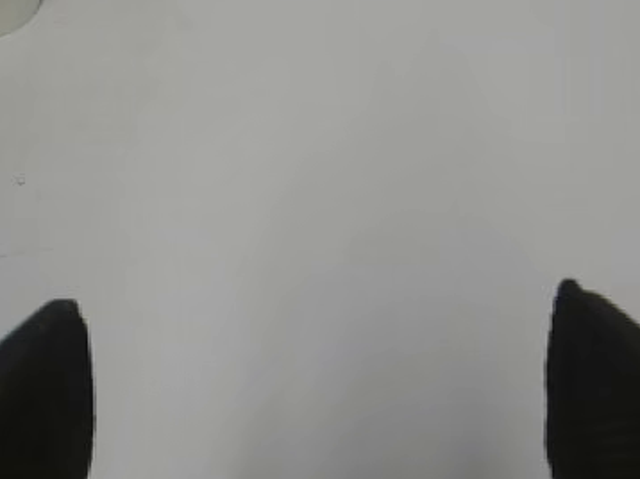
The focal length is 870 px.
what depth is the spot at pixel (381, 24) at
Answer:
0.441 metres.
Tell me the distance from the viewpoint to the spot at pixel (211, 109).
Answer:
Roughly 0.410 metres.
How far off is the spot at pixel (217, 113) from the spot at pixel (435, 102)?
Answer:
My estimate is 0.104 metres.
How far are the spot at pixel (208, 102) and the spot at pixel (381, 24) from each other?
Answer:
Just about 0.101 metres.
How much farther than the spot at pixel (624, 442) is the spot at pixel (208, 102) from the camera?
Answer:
About 0.314 metres.
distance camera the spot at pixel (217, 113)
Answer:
Close to 0.409 metres.
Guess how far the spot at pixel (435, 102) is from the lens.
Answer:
Close to 0.416 metres.
